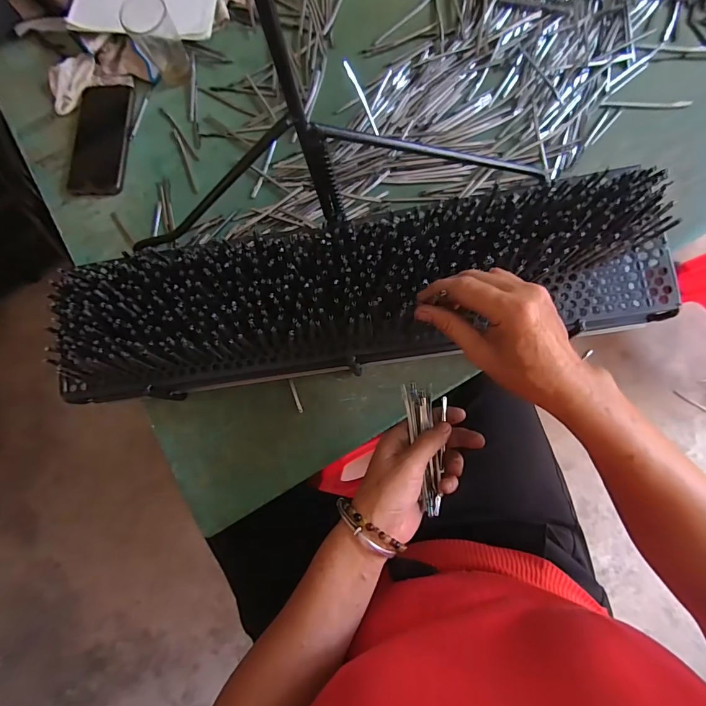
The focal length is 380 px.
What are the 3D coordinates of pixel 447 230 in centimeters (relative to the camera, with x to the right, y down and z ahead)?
(8.4, -10.9, 34.1)

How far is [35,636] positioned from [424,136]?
5.491ft

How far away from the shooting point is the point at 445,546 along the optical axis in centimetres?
40.3

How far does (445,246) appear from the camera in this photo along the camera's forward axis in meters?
0.336

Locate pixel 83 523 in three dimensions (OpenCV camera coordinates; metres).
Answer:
(-0.814, 0.514, 1.161)

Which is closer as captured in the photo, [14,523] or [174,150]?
[174,150]

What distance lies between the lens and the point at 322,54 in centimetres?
52.9

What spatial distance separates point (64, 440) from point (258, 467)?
1.082m

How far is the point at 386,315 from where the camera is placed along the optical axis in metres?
0.333

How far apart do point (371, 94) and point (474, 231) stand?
0.971 feet

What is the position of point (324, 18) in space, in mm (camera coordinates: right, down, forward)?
(-40, -471, 541)

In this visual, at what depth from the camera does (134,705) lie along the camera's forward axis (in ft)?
3.452

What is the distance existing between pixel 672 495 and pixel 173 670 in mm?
1287

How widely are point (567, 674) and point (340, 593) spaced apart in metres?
0.156

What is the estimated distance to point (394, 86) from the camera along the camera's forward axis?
503mm

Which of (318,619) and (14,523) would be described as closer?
(318,619)

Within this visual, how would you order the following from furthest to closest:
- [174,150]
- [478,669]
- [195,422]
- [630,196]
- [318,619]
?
1. [174,150]
2. [195,422]
3. [630,196]
4. [318,619]
5. [478,669]

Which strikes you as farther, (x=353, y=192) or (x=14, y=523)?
(x=14, y=523)

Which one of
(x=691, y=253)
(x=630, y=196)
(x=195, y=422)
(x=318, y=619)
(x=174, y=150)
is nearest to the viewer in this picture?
(x=318, y=619)

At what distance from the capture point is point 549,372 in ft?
0.853

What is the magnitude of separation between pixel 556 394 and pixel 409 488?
13.2 cm

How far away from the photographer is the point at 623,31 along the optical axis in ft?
1.596

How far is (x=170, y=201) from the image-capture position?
518 millimetres
